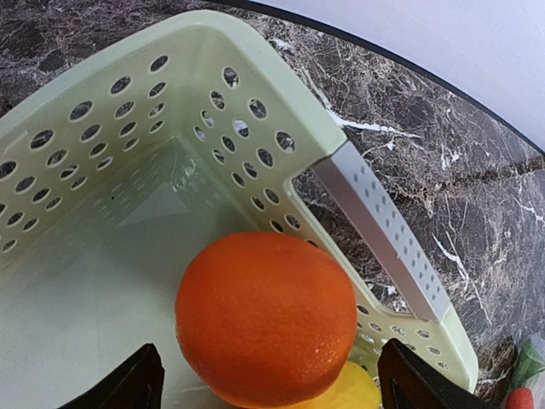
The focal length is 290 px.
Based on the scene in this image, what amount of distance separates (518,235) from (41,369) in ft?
1.705

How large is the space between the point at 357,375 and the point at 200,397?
3.27 inches

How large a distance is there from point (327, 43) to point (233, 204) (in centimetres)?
15.9

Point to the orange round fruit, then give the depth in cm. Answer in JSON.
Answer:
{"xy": [265, 314], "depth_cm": 8.4}

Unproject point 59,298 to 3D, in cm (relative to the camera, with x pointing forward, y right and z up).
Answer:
(11.4, -10.2, -4.6)

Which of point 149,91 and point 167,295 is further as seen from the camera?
point 167,295

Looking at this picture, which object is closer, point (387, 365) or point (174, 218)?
point (387, 365)

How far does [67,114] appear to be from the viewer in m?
0.069

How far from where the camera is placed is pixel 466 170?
0.857 ft

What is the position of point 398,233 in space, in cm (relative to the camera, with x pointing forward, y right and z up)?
(9.1, 4.5, -0.9)

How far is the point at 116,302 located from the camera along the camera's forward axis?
126 millimetres

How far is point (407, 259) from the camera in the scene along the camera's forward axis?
0.091 metres

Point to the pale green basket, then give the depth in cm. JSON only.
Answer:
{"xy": [255, 77], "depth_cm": 8.6}

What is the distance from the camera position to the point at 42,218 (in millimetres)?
104

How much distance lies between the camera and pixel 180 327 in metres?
0.092

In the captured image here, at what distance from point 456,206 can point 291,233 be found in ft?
0.673

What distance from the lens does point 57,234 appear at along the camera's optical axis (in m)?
0.119

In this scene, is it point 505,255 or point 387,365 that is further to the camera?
point 505,255

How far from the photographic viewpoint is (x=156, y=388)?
8.5cm
